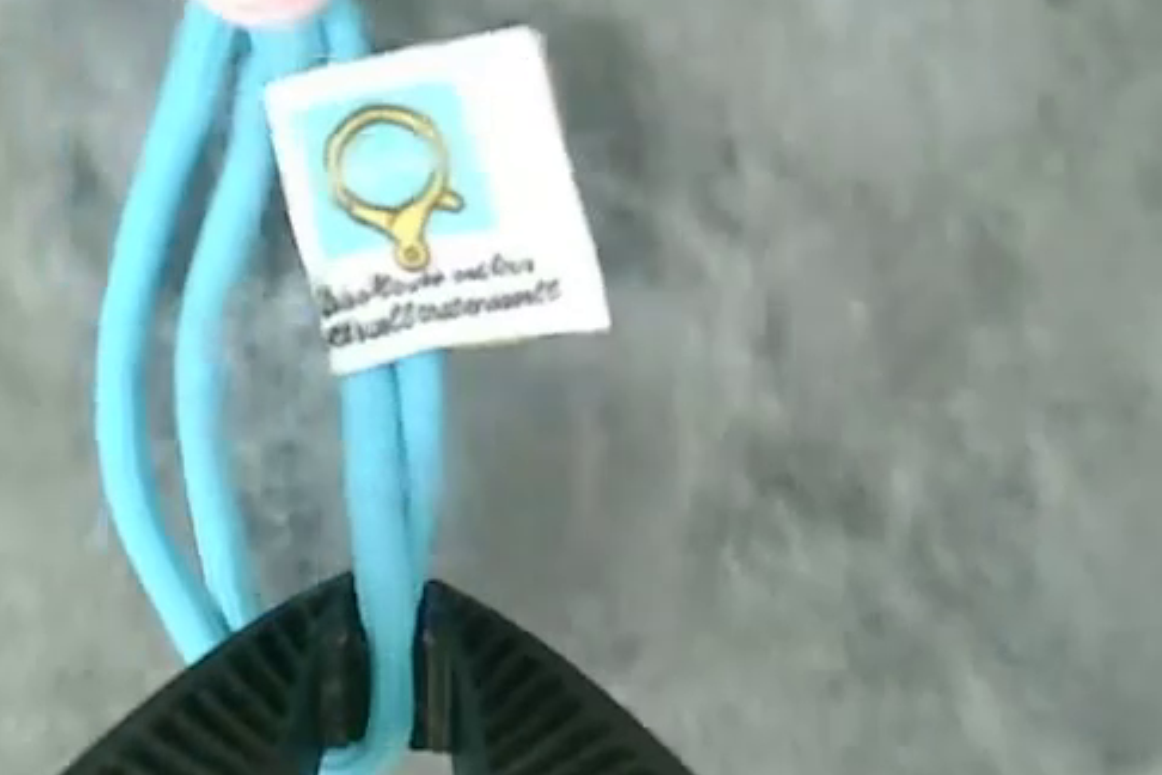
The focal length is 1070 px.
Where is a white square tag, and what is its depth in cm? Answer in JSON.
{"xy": [422, 159], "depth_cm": 10.9}
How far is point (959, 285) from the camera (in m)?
0.13
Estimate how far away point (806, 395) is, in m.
0.13
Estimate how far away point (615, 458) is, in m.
0.14
